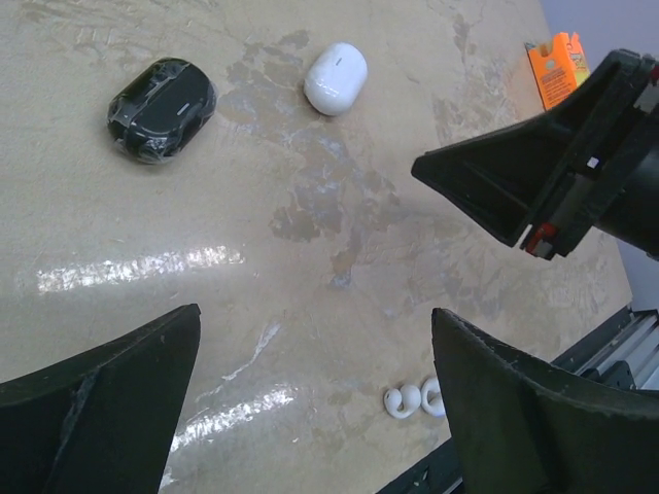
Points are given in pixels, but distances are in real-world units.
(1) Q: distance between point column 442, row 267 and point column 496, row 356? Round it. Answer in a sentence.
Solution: The segment joining point column 442, row 267 and point column 496, row 356 has a length of 10 inches.
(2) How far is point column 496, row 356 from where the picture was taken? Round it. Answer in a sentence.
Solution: From where the picture was taken, point column 496, row 356 is about 4 inches away.
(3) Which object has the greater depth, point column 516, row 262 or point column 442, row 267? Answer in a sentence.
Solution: Seen from the camera, of point column 516, row 262 and point column 442, row 267 the further one is point column 516, row 262.
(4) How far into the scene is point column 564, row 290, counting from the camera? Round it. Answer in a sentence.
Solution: The camera sees point column 564, row 290 at a depth of 19 inches.
